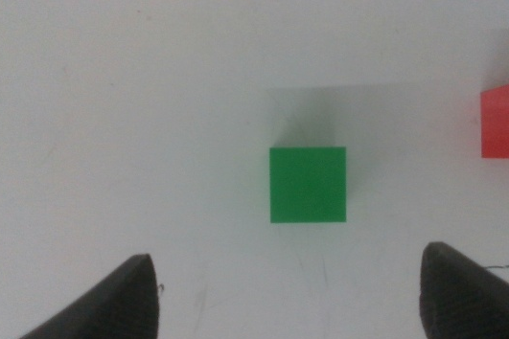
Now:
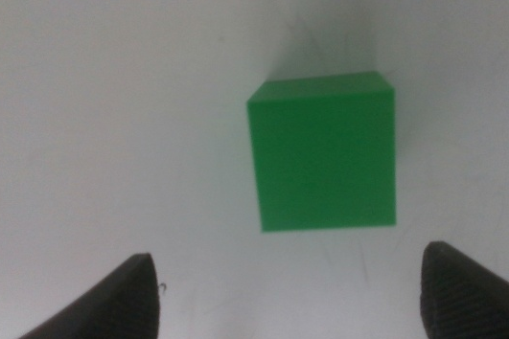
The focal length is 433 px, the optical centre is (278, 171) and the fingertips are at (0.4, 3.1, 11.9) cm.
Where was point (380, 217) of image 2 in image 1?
[338, 216]
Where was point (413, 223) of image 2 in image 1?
[356, 241]
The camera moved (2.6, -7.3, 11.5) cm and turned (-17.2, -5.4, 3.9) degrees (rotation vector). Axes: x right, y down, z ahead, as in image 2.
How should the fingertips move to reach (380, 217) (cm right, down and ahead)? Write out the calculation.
In image 1: (338, 216)
Lens distortion: small
With the camera's turn undone = (338, 216) rotated by (17.2, 5.4, -3.9) degrees = (380, 79)
Parallax in y = 79 - 217 = -138 px
Pixels from centre = 79 - 171 = -92 px
Depth = (focal length * move down - pixels from centre * move ahead) / parallax = (433 * (-7.3) - (-92) * 11.5) / (-138) = (-3160.9 - (-1058)) / (-138) = -2102.9 / (-138) = 15.2 cm
Right of the camera = (x - centre x) * depth / focal length = (380 - 278) * 15.2 / 433 = 3.6 cm
Down from the camera = (y - centre y) * depth / focal length = (217 - 171) * 15.2 / 433 = 1.6 cm
From the fingertips = (right, down, depth) - fingertips = (3.6, 1.6, 15.2) - (0.4, 3.1, 11.9) = (3.2, -1.5, 3.3) cm
Would the fingertips close on that exact spot? no
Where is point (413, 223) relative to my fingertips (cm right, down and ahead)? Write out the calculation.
In image 1: (356, 241)
Lens distortion: small
With the camera's turn undone = (356, 241) rotated by (17.2, 5.4, -3.9) degrees = (399, 103)
Parallax in y = 103 - 223 = -120 px
Pixels from centre = 103 - 171 = -68 px
Depth = (focal length * move down - pixels from centre * move ahead) / parallax = (433 * (-7.3) - (-68) * 11.5) / (-120) = (-3160.9 - (-782)) / (-120) = -2378.9 / (-120) = 19.8 cm
Right of the camera = (x - centre x) * depth / focal length = (413 - 278) * 19.8 / 433 = 6.2 cm
Down from the camera = (y - centre y) * depth / focal length = (223 - 171) * 19.8 / 433 = 2.4 cm
From the fingertips = (right, down, depth) - fingertips = (6.2, 2.4, 19.8) - (0.4, 3.1, 11.9) = (5.8, -0.7, 7.9) cm
Would the fingertips close on that exact spot? no
